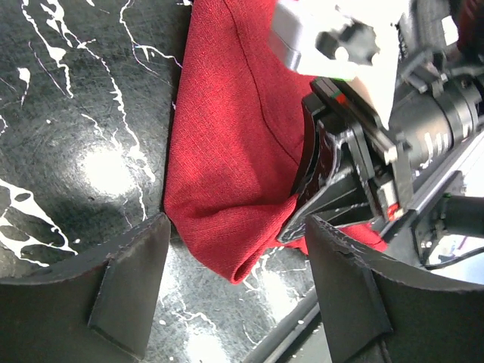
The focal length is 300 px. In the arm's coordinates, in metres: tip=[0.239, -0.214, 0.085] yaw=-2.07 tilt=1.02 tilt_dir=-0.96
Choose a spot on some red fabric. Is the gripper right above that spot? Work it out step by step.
Red fabric: pixel (236, 147)
Spot straight below the gripper: (182, 211)
Offset right in the picture ≈ 0.043 m
Offset up in the picture ≈ 0.049 m
Picture right, in the arm's axes = (cos(yaw), sin(yaw)) = (cos(-2.07), sin(-2.07)) = (-0.479, -0.878)
Picture up, in the arm's axes = (-sin(yaw), cos(yaw)) = (0.878, -0.479)
Move = offset right × picture right + offset up × picture up = 0.043 × (-0.479, -0.878) + 0.049 × (0.878, -0.479) = (0.022, -0.061) m
New position = tip + move = (0.239, -0.214) + (0.022, -0.061) = (0.261, -0.275) m
Distance to move = √(0.022² + (-0.061)²) = 0.065 m
Lined up (within 0.02 m)? 0.065 ≥ 0.02, so no
